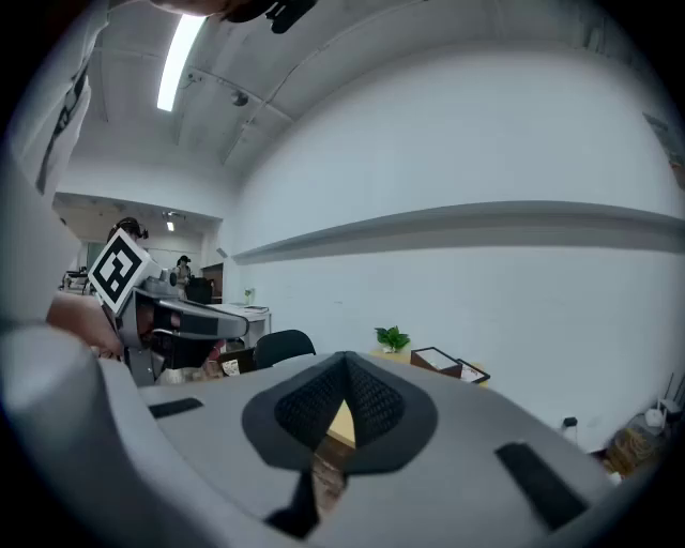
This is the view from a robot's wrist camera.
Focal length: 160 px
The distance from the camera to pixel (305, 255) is 5ft.
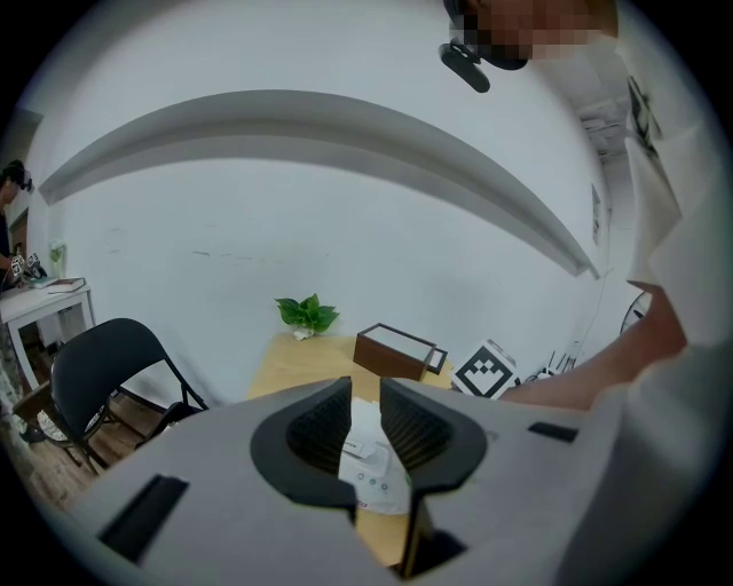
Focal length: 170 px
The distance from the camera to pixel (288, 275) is 2ft.
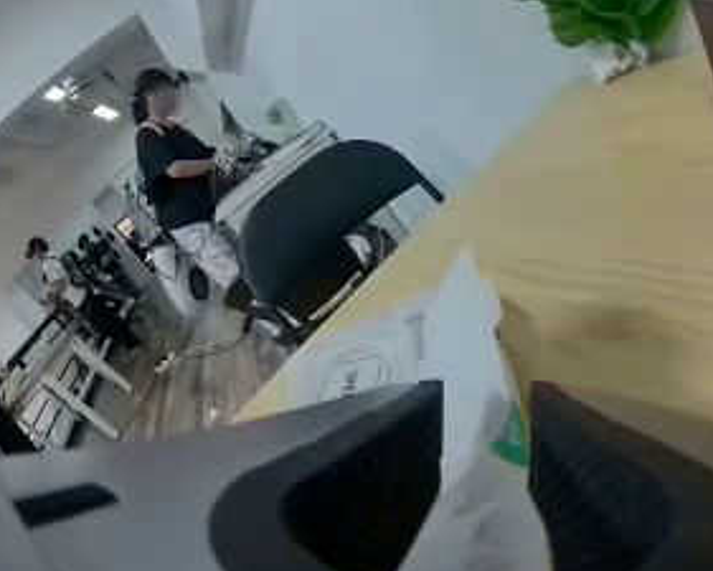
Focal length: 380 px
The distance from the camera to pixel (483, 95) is 2ft.
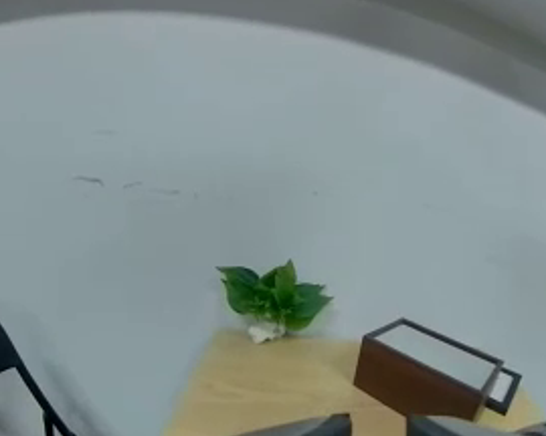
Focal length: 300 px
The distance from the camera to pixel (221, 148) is 2ft.
